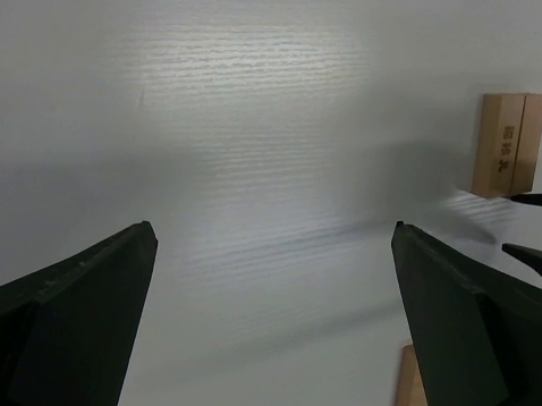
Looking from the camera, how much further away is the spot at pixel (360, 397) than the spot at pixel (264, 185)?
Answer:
9.0 centimeters
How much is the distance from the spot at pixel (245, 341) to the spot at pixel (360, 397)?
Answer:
12.1 centimeters
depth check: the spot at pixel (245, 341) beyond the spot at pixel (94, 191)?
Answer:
yes
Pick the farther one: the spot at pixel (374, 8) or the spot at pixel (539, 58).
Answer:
the spot at pixel (539, 58)
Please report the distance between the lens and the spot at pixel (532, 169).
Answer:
32.8 centimeters
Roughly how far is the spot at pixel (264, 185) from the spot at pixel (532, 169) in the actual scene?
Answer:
21.8 centimeters
